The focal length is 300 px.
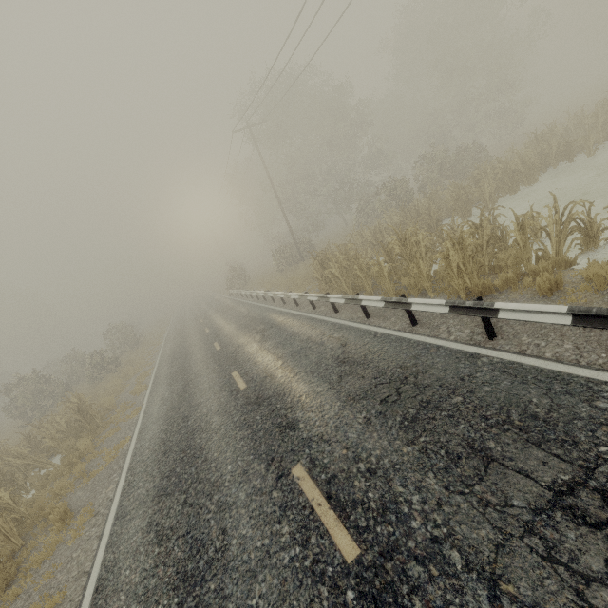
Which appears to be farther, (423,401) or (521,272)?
(521,272)

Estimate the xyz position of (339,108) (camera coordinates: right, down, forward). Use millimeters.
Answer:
(3281, -17981, 28000)

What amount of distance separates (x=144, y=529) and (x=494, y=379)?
21.0 feet

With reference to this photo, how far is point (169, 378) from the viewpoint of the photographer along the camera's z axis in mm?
13953

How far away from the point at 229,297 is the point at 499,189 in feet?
80.9

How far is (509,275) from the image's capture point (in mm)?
6859

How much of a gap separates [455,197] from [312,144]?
2349 centimetres

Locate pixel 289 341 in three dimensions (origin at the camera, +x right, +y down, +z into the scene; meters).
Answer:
(-0.50, 1.28, 10.34)

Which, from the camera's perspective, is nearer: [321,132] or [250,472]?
[250,472]

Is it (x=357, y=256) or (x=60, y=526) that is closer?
(x=60, y=526)

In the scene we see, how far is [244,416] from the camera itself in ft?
23.3

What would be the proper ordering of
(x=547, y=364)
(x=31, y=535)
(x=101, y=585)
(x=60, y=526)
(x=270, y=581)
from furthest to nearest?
(x=31, y=535), (x=60, y=526), (x=101, y=585), (x=547, y=364), (x=270, y=581)

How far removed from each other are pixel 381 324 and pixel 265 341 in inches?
192

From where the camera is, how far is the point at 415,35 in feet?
95.8

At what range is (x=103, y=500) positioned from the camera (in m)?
7.46

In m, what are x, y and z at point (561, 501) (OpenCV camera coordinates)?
(2.37, 1.81, 2.79)

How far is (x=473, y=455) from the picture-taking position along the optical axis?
11.8 feet

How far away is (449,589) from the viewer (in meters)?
2.60

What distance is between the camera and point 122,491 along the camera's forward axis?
707cm

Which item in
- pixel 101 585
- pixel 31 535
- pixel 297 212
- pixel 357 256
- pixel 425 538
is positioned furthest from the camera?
pixel 297 212

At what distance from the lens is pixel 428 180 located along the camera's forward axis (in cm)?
2180
